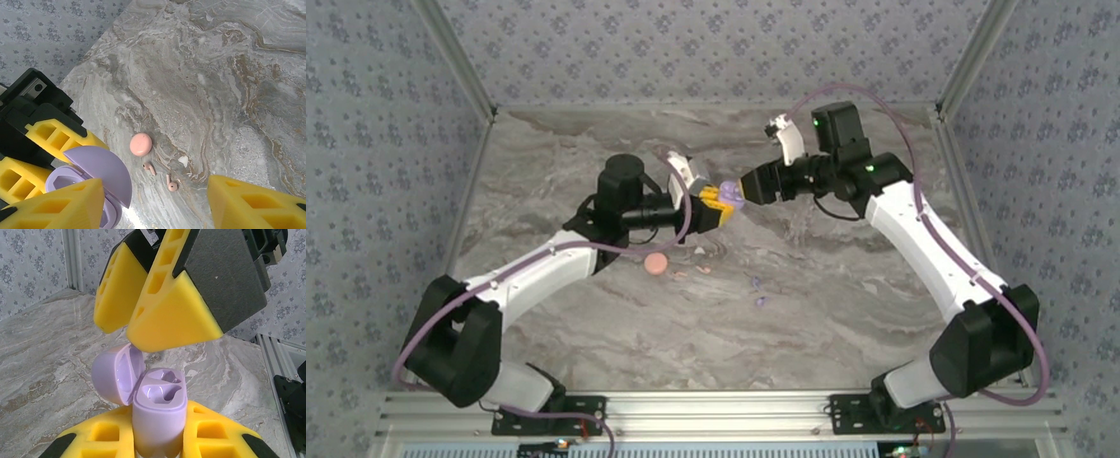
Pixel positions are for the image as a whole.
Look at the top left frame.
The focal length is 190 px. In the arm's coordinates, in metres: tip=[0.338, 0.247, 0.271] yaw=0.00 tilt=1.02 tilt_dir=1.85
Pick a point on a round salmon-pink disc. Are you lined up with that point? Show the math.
Round salmon-pink disc: pixel (141, 144)
Going straight down, the gripper lands at: (220, 205)
Error right in the image ≈ -0.134 m
Error up in the image ≈ 0.114 m
Image right, in the arm's axes = (cos(yaw), sin(yaw)) = (cos(0.00), sin(0.00)) = (1.000, 0.000)
Image up, in the arm's axes = (-sin(yaw), cos(yaw)) = (0.000, 1.000)
Move = error right × image right + error up × image up = -0.134 × (1.000, 0.000) + 0.114 × (0.000, 1.000) = (-0.134, 0.114) m
Target = tip + move = (0.338, 0.247) + (-0.134, 0.114) = (0.204, 0.361) m
Length of the move = √((-0.134)² + 0.114²) = 0.176 m
Lined up (within 0.02 m)? 0.176 ≥ 0.02, so no
